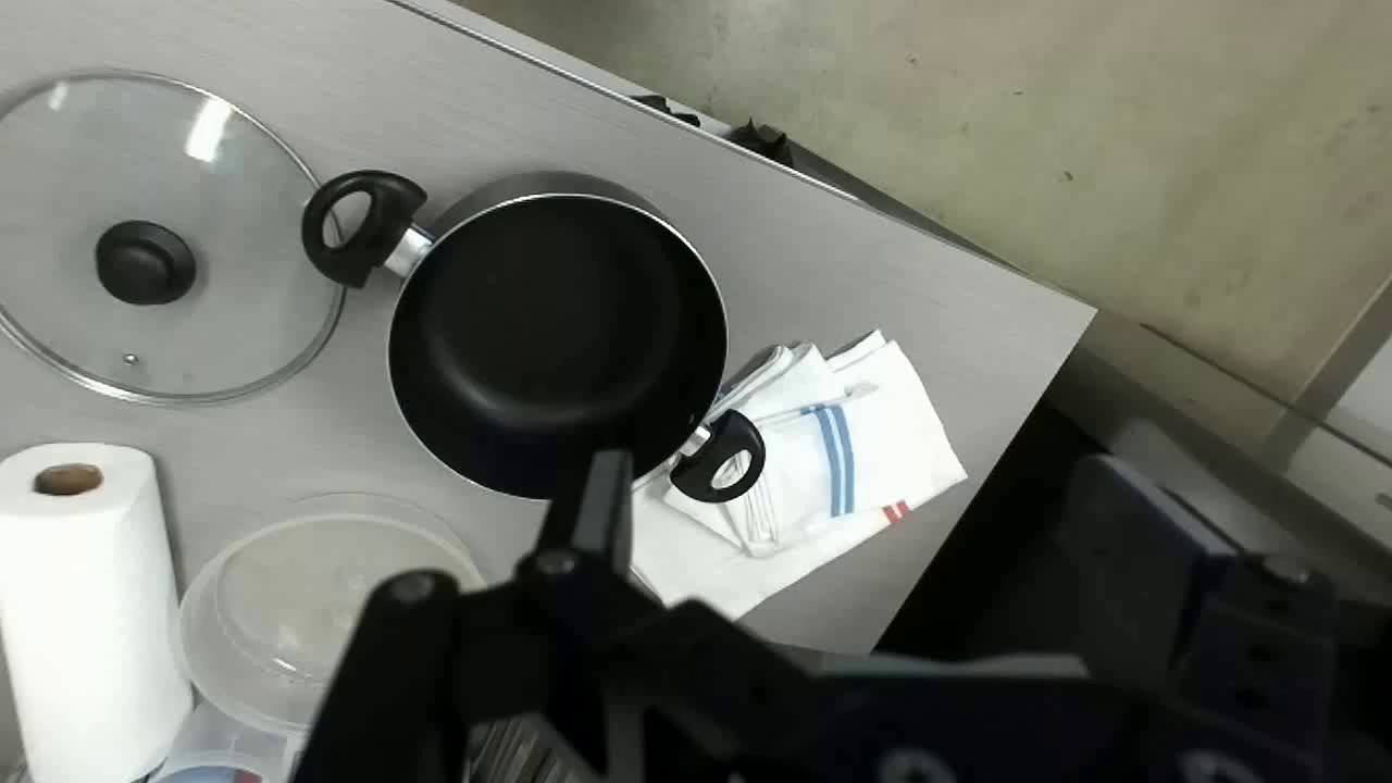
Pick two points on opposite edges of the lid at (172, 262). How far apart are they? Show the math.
True size ~ 24.2 cm
Endpoints: (172, 81), (172, 402)
Size in pixels = 402 - 81 = 321 px
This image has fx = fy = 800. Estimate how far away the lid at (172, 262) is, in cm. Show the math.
Depth = focal length * true size / size in pixels = 800 * 24.2 / 321 = 60.3 cm
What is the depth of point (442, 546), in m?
0.720
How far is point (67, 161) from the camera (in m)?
0.539
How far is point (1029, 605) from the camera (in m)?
0.779
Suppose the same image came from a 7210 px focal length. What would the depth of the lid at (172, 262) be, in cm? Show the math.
Depth = focal length * true size / size in pixels = 7210 * 24.2 / 321 = 543.6 cm
